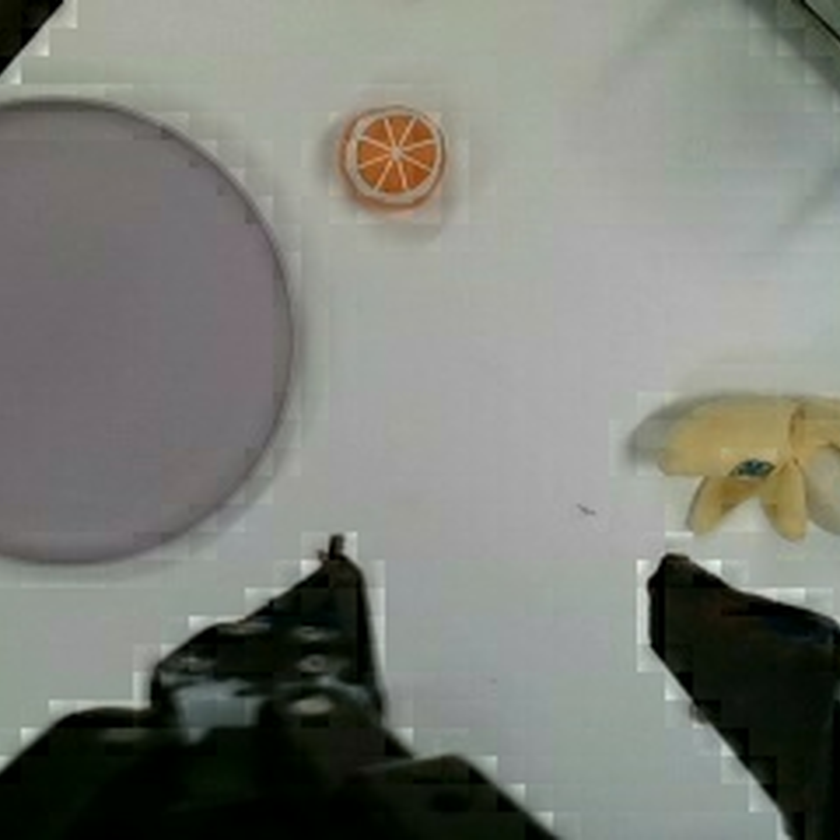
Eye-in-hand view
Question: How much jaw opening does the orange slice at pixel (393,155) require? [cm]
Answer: 5.1 cm.

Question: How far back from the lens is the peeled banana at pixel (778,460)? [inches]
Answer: 21.3 in.

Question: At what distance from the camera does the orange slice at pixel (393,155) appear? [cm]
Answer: 54.0 cm.

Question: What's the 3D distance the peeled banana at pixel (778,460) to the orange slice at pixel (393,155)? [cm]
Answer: 24.5 cm.

